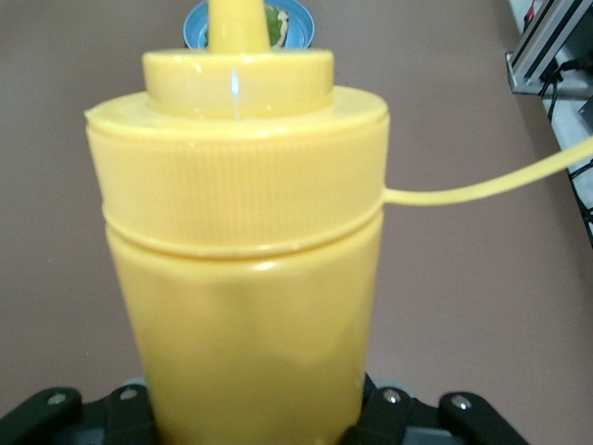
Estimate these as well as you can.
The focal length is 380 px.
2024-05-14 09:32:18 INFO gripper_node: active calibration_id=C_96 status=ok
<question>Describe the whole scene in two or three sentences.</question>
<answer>A yellow squeeze bottle fills the middle of the view, with black gripper fingers at the bottom on either side of it. Behind it is a plain brownish surface, with part of a blue plate peeking out at the top. Metal framing and dark cables are visible at the upper right.</answer>
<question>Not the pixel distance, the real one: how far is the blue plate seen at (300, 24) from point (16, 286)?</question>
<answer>Roughly 0.518 m.</answer>
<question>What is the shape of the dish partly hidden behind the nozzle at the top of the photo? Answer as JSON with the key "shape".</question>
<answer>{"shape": "round"}</answer>
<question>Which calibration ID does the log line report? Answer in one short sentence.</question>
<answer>The calibration ID is C_96.</answer>
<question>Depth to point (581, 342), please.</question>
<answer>Its depth is about 0.378 m.</answer>
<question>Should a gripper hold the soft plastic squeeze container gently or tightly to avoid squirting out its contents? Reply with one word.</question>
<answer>Gently</answer>
